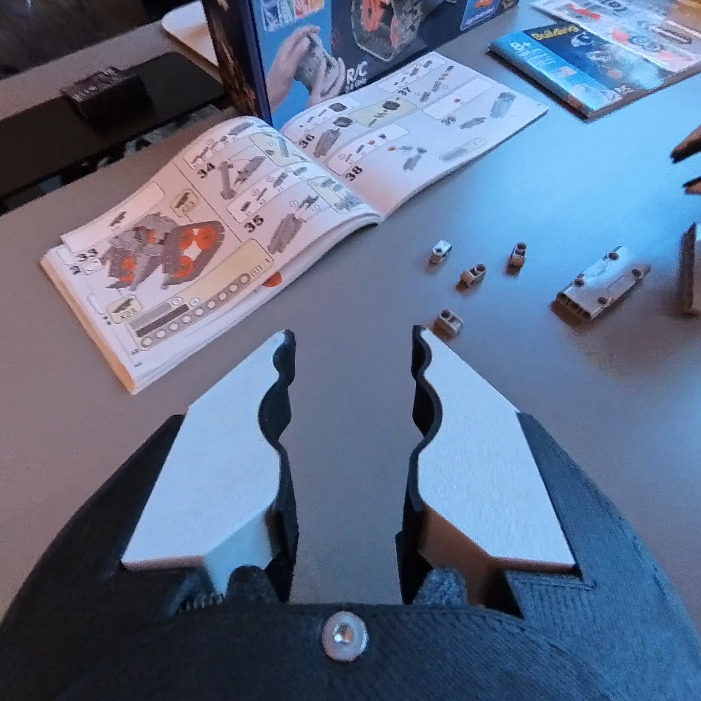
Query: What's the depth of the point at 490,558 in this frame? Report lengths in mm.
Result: 61 millimeters.
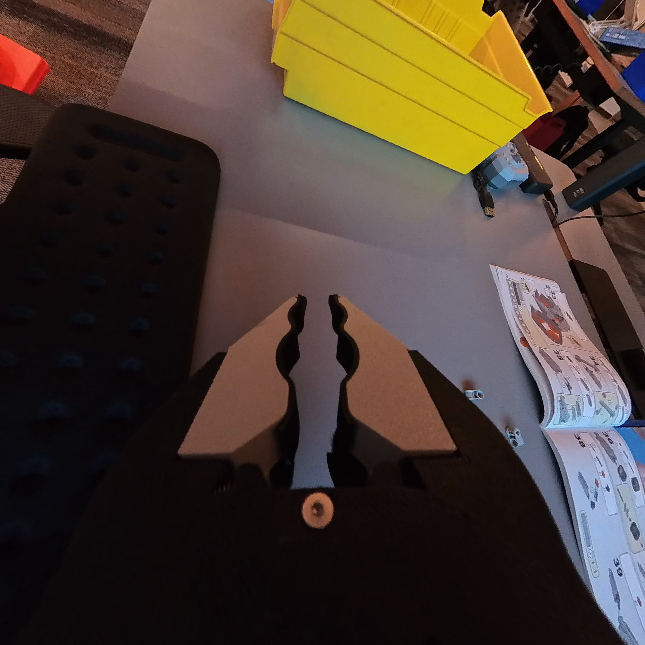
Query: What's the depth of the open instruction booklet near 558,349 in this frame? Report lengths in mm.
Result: 296 millimeters.
